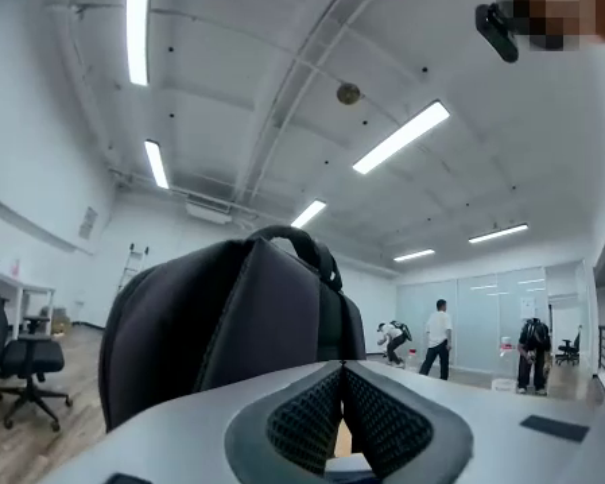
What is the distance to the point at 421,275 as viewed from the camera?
548.4 cm

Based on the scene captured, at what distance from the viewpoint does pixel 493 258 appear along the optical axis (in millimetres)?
3747

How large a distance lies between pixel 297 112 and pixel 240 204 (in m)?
2.66

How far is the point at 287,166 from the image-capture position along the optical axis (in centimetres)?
371.0

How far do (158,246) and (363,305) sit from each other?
533.0cm

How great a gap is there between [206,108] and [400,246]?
601.2 centimetres

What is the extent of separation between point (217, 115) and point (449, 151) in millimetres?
3449

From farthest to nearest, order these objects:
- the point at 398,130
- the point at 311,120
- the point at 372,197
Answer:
the point at 372,197
the point at 311,120
the point at 398,130

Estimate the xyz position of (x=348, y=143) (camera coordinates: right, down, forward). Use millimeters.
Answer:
(661, -1531, 2959)

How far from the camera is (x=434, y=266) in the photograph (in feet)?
17.05

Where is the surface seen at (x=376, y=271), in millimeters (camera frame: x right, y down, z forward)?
(2321, 924, 6071)

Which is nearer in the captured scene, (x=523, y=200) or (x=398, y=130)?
(x=398, y=130)

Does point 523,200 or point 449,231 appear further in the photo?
point 449,231

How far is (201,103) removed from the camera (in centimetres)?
246.4

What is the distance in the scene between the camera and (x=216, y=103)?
2468 mm

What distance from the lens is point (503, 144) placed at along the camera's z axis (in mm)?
2031

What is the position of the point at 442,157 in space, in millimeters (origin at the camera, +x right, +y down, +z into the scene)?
(2163, -1424, 2681)

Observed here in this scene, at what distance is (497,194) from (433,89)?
275.0 cm

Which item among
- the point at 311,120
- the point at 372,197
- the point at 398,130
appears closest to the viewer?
the point at 398,130

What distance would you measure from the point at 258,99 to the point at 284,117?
0.45m

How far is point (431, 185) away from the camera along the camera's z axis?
333.0 cm

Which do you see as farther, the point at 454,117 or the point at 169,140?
the point at 169,140

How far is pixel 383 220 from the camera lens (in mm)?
4887
